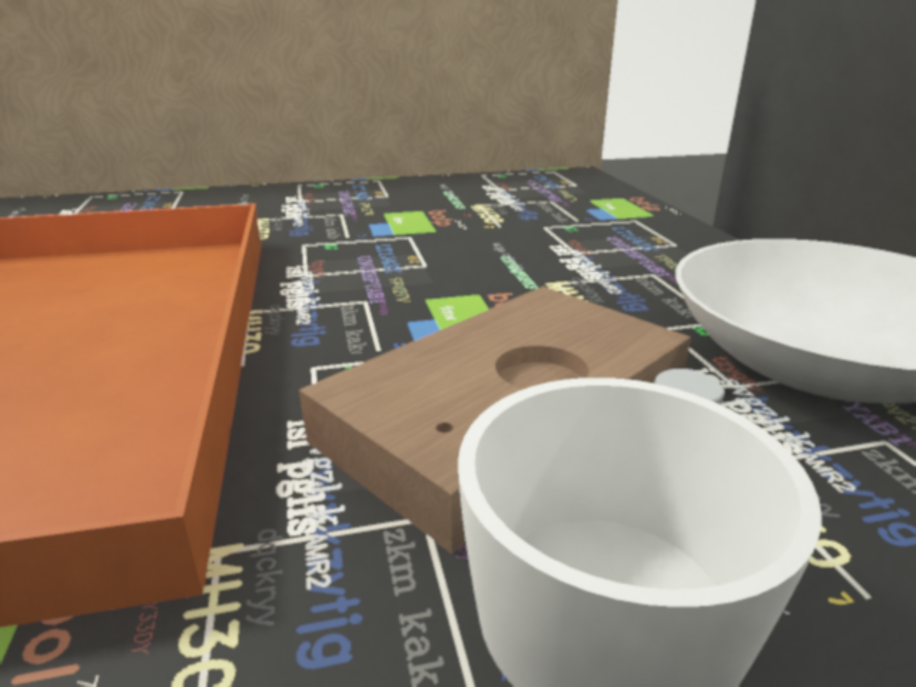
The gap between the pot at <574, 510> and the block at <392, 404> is 0.008 m.
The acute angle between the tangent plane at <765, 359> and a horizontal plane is 52 deg.
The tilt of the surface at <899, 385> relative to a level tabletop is 56 deg.
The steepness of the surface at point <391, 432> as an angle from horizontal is 0 deg.
